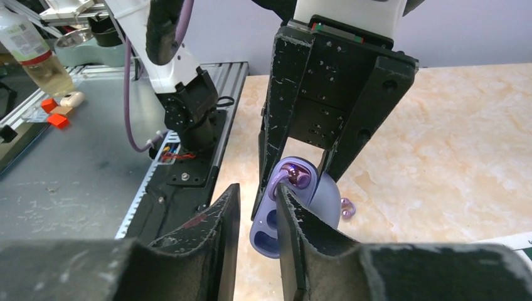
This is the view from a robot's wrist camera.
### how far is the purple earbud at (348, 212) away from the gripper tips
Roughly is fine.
277 mm

